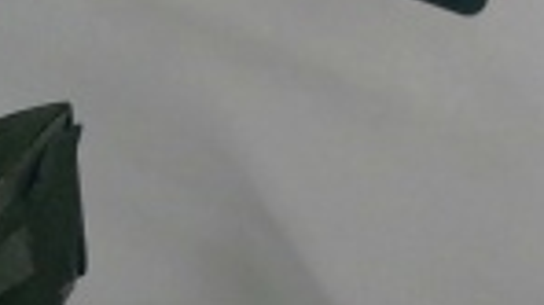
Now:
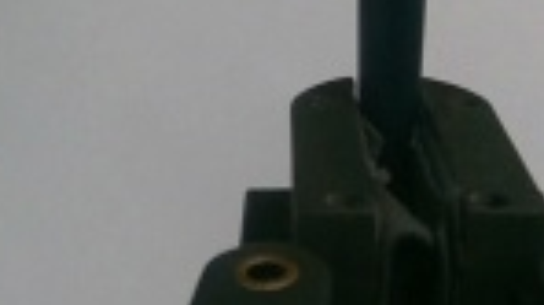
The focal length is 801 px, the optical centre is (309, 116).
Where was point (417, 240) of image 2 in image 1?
on the gripper
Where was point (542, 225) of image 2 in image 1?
on the gripper
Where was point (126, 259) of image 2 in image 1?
out of view
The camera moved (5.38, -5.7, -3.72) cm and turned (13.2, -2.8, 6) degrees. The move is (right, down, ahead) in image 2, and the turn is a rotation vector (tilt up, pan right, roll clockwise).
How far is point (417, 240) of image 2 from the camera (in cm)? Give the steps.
Same point in image 1: it moves with the camera, so can't triangulate
Estimated depth ≈ 8.7 cm
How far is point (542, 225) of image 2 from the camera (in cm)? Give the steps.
Same point in image 1: it moves with the camera, so can't triangulate
Estimated depth ≈ 8.0 cm
